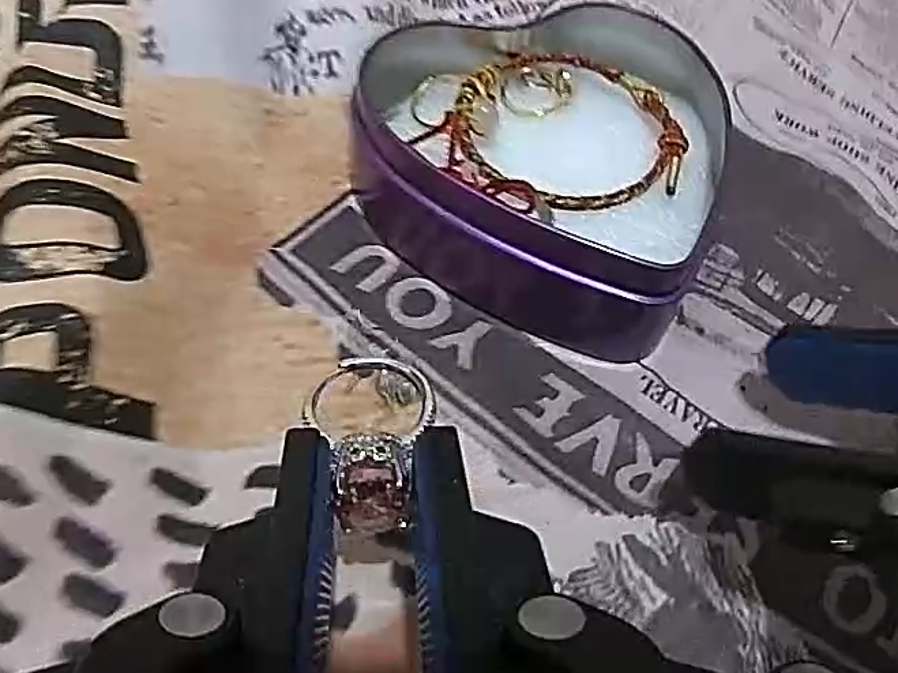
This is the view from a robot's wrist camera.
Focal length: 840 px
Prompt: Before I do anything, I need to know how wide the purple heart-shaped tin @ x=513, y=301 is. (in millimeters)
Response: That'd be about 90 millimeters.

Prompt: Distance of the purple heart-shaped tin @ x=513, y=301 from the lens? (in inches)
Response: Its depth is about 7.6 inches.

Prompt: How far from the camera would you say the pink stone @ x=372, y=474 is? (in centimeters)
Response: About 13.1 centimeters.

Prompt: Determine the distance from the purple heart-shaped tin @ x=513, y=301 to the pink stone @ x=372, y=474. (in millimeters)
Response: Somewhere around 75 millimeters.

